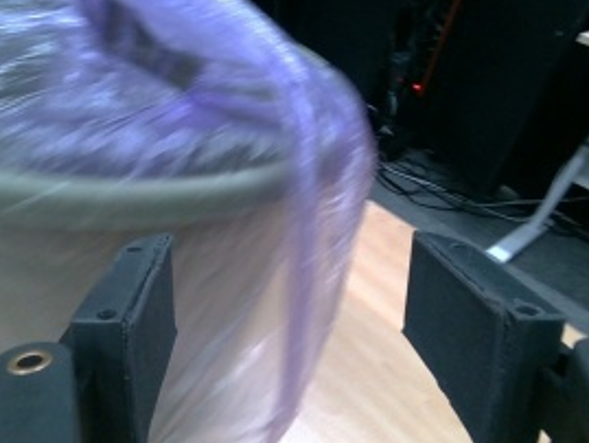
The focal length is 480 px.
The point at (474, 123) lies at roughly 1.82 m from the camera.
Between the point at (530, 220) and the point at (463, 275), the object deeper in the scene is the point at (530, 220).
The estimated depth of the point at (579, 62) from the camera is 1.59 m.
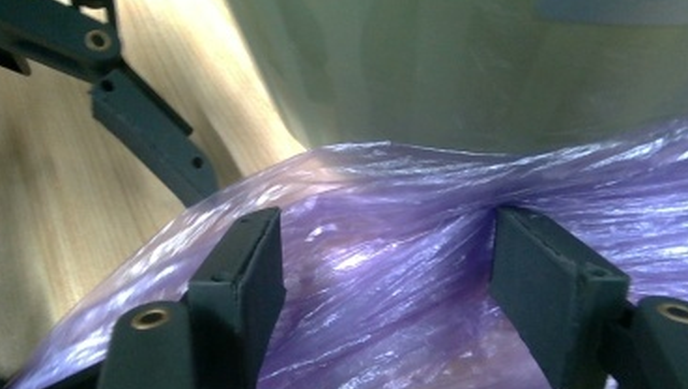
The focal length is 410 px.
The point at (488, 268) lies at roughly 0.09 m from the camera.
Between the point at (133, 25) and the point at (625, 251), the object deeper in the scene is the point at (133, 25).
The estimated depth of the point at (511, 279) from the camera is 0.08 m.
